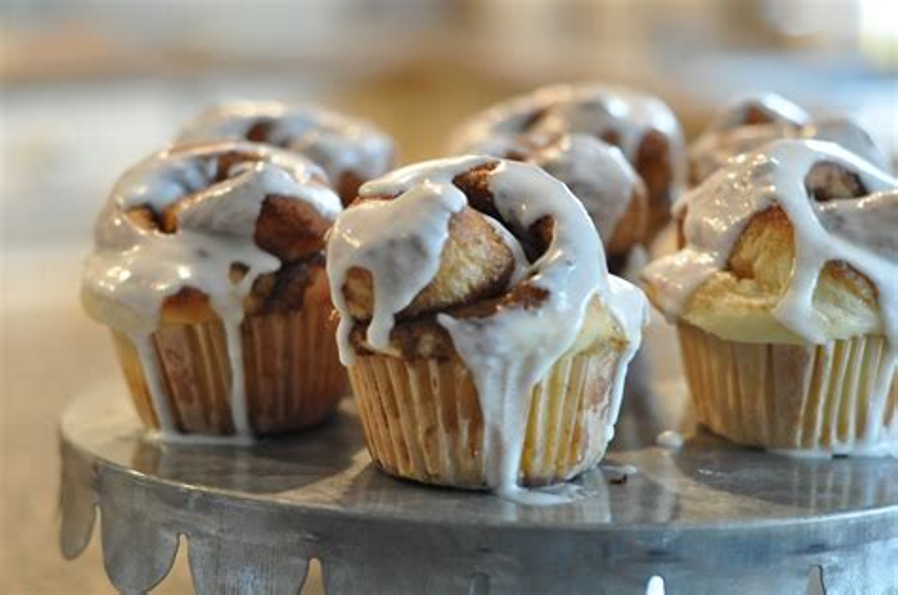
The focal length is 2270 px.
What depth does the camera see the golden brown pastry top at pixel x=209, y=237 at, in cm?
60.4cm
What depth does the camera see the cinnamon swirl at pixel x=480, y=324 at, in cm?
53.9cm
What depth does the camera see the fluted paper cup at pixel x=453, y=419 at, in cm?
55.8cm
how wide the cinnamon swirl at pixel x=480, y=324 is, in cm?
7.0cm
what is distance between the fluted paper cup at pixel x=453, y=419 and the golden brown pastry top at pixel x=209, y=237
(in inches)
3.6in
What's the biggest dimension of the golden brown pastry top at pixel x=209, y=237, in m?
0.070m
